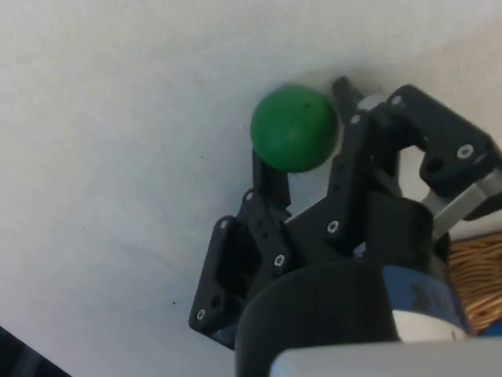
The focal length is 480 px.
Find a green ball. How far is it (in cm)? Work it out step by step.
Position in the image: (292, 126)
Edges: (250, 128), (337, 128)
Span in the image = 337 - 250 = 87 px
Real span ≈ 4.2 cm
Depth = focal length × real span / span in the image = 480 × 4.2 / 87 = 23.2 cm
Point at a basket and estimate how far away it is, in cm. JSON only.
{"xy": [473, 259], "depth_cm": 28.6}
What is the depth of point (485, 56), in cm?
22.6
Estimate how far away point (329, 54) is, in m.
0.233
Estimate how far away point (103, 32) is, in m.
0.239
